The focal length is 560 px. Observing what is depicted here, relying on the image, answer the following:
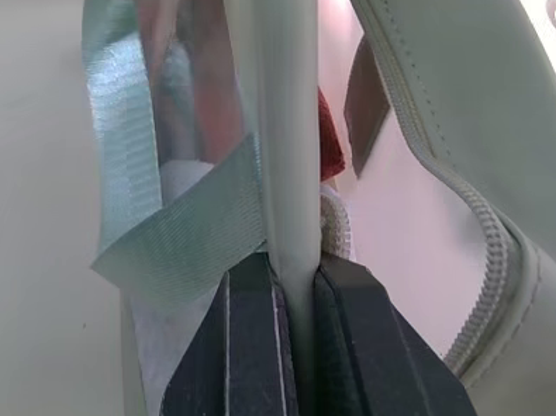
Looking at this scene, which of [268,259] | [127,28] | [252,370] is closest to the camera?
[252,370]

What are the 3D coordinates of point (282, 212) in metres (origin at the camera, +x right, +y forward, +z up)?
(0.001, 0.084, -0.001)

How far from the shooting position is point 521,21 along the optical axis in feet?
0.420

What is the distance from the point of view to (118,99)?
178mm

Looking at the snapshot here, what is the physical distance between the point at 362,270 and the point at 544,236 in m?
0.042

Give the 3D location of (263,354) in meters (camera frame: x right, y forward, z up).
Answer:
(-0.002, 0.066, -0.018)

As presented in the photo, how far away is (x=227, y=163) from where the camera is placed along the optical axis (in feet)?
0.323

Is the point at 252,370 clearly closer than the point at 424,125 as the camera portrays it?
Yes

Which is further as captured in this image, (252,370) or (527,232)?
(527,232)

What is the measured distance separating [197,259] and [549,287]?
0.063 m

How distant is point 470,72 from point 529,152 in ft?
0.068

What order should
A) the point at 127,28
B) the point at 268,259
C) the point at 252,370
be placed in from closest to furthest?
the point at 252,370 → the point at 268,259 → the point at 127,28

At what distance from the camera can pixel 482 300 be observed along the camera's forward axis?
9.0 centimetres

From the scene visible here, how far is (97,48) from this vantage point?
0.187 metres

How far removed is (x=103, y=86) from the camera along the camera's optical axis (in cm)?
18.1

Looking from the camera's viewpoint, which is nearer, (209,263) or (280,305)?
(280,305)

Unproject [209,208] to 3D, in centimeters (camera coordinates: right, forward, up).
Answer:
(-1.3, 10.5, 0.0)

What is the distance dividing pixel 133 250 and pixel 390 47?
7.1cm

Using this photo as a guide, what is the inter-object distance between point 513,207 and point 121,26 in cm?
13.9

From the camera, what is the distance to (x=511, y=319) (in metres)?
0.086

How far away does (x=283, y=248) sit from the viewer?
0.083m

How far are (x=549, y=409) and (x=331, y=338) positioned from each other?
0.051 m

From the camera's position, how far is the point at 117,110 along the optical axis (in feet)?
0.577
